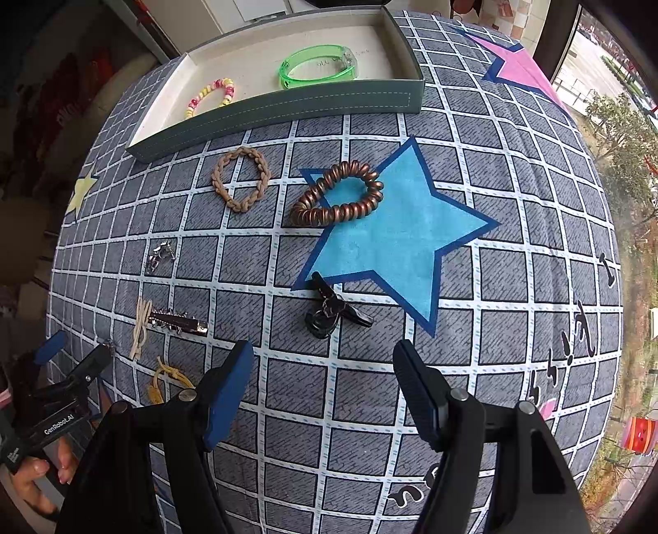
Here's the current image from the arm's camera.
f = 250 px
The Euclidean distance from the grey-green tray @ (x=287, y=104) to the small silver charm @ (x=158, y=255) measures 16.0 cm.
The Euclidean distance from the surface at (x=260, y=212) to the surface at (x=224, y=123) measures 9.8 cm.
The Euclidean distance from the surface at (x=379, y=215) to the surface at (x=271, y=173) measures 8.7 cm.
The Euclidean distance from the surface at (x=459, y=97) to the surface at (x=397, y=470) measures 29.8 cm.
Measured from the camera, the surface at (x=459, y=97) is 15.8 cm away.
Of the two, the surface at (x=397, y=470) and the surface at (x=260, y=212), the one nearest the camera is the surface at (x=397, y=470).
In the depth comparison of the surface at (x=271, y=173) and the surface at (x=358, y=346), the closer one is the surface at (x=358, y=346).
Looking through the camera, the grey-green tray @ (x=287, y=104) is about 16.2 cm away.
